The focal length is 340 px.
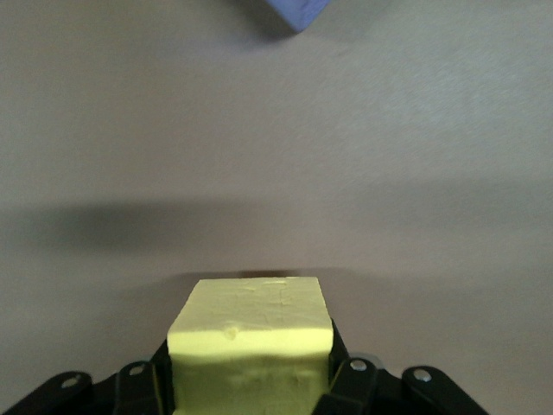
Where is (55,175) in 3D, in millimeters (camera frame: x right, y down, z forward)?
(-136, -21, 202)

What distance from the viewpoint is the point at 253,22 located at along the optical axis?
7.30 inches

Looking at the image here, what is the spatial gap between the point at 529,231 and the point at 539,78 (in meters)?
0.088

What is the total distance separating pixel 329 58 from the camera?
0.615ft

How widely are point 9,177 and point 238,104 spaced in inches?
5.86

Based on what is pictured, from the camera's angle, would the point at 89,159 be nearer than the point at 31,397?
No

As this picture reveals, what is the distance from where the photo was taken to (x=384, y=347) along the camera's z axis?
21.3 cm

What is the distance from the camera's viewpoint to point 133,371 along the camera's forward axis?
110 millimetres

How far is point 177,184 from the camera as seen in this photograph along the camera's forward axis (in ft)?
0.654

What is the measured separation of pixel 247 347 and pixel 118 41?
0.590 ft

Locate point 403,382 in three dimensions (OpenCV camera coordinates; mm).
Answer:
(39, 55, 105)

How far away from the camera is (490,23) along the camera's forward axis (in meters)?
0.182

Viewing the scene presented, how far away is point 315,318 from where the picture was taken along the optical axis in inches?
5.19

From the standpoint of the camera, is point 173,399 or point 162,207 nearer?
point 173,399

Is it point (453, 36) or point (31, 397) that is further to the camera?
point (453, 36)

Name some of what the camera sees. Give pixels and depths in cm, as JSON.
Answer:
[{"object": "yellow block", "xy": [251, 341], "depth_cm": 12.2}]

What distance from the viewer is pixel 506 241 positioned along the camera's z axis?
0.657 ft

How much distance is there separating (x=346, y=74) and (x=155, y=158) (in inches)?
4.74
